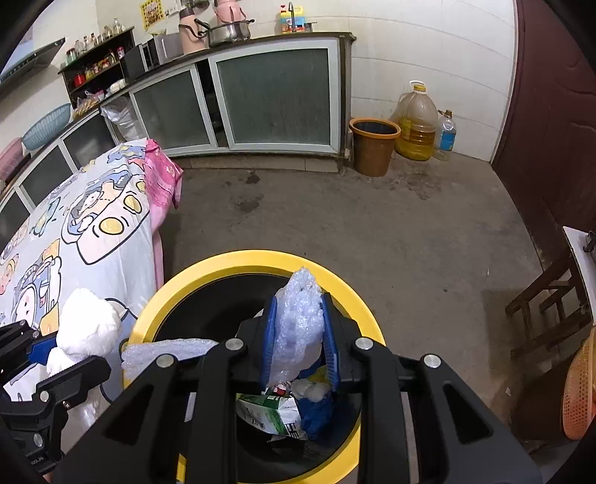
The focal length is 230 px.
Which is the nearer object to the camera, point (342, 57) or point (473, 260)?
point (342, 57)

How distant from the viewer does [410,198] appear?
3.369 feet

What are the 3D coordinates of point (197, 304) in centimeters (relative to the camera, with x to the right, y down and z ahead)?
(-12.6, 7.9, 26.1)

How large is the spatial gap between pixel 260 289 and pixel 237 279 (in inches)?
1.24

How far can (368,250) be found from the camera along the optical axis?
33.52 inches

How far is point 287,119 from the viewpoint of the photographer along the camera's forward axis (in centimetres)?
100.6

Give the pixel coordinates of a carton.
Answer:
[272,413]

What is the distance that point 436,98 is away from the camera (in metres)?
1.087

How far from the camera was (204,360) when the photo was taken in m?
0.067

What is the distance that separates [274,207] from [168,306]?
33.66 inches

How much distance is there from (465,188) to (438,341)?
3.166 ft

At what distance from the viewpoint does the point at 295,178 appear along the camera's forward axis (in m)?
1.187

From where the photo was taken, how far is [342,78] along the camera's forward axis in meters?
0.772

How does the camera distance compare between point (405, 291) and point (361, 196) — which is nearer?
point (405, 291)

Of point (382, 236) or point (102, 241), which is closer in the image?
point (102, 241)

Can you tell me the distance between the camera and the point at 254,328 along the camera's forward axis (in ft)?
0.301

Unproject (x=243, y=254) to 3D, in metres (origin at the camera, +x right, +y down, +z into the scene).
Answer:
(-0.063, 0.014, 0.259)

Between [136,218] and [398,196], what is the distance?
3.509 ft
